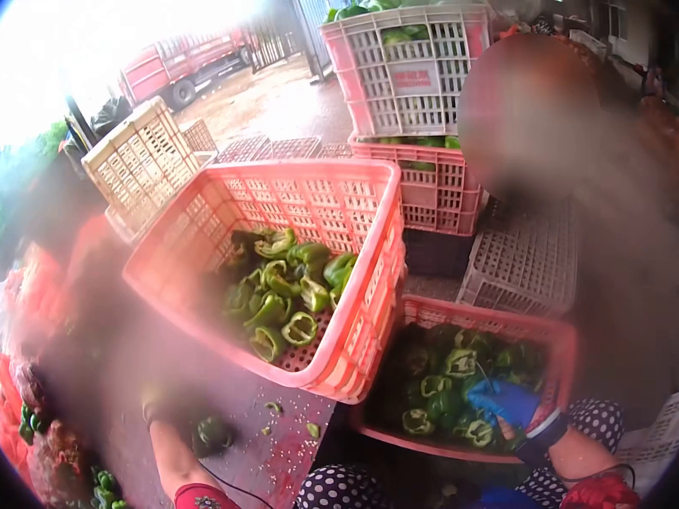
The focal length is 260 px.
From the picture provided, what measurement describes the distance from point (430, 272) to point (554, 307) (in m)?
0.532

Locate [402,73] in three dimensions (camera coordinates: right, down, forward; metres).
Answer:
(0.126, -0.357, 0.416)

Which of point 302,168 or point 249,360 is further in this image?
point 302,168

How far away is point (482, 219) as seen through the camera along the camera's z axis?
72.9cm

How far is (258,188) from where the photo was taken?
1.846 feet

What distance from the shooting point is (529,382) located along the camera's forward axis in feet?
1.643

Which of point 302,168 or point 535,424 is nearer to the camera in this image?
point 535,424

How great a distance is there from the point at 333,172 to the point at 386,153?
0.201 m

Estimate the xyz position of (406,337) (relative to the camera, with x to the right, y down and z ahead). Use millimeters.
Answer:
(184, 233, 682)

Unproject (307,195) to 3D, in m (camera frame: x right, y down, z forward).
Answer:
(-0.066, -0.121, 0.521)

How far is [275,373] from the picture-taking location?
0.234 meters

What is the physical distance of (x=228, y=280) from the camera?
2.107 ft

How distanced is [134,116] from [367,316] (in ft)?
2.413

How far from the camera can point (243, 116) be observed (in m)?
2.616

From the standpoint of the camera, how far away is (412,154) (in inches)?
21.66

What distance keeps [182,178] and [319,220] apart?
0.456m

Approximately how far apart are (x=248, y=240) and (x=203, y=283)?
17.1 centimetres

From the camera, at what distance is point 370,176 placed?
1.383ft

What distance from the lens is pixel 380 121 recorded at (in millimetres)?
522

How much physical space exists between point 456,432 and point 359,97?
80.2 centimetres
